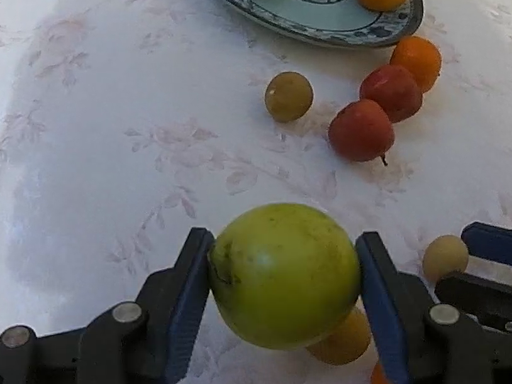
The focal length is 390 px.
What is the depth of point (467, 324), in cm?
7.2
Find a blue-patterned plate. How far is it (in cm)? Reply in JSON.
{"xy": [313, 7], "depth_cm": 24.4}
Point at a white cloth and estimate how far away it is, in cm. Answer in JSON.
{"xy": [72, 112], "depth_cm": 16.5}
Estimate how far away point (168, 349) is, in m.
0.071
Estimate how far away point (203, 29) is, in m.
0.213
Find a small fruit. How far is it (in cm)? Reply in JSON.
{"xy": [390, 83], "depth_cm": 19.3}
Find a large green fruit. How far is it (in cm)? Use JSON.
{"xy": [285, 271], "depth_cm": 9.3}
